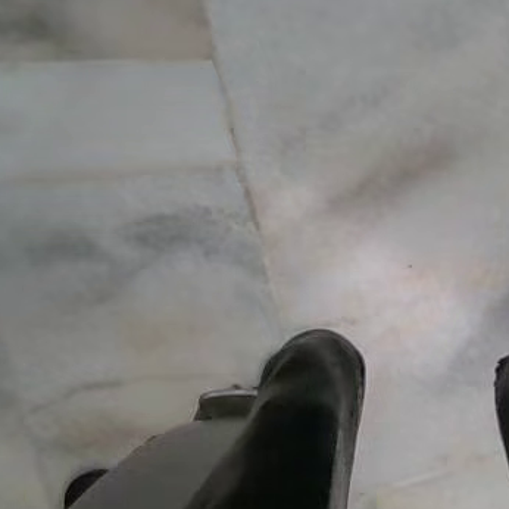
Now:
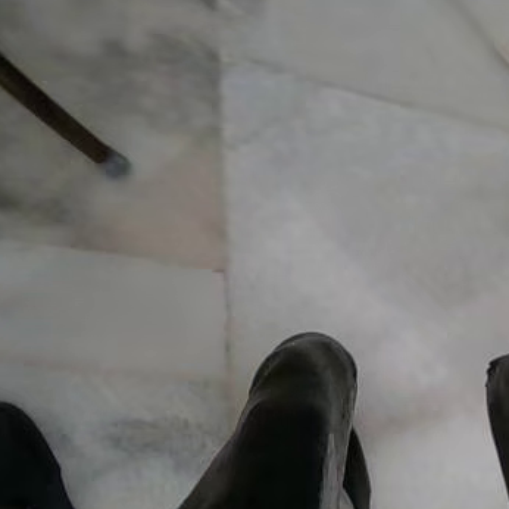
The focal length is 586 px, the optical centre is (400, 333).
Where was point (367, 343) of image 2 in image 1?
[365, 103]
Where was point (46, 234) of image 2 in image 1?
[29, 50]
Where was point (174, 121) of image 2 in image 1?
out of view
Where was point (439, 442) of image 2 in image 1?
[453, 185]
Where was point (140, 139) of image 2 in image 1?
out of view
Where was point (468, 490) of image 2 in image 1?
[491, 226]
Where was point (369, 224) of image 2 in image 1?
out of view
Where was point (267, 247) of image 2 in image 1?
[250, 27]
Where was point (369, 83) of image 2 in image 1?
out of view
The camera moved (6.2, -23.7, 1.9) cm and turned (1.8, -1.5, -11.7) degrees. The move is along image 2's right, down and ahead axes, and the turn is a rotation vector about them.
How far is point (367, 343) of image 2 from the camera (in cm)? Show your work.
Match in image 1: (365, 103)
Lens distortion: small
Corrected for the turn = (365, 103) rotated by (-1.8, 1.5, 11.7) degrees = (426, 123)
Disparity in y = 123 − 343 = -220 px
Pixels from centre = 123 − 333 = -210 px
Depth = (focal length × move down − pixels from centre × move ahead) / disparity = (586 × (-23.7) − (-210) × 1.9) / (-220) = (-13888.2 − (-399)) / (-220) = -13489.2 / (-220) = 61.3 cm
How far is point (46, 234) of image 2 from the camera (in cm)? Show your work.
Match in image 1: (29, 50)
Lens distortion: small
Corrected for the turn = (29, 50) rotated by (-1.8, 1.5, 11.7) degrees = (117, 11)
Disparity in y = 11 − 234 = -223 px
Pixels from centre = 11 − 333 = -322 px
Depth = (focal length × move down − pixels from centre × move ahead) / disparity = (586 × (-23.7) − (-322) × 1.9) / (-223) = (-13888.2 − (-611.8)) / (-223) = -13276.4 / (-223) = 59.5 cm
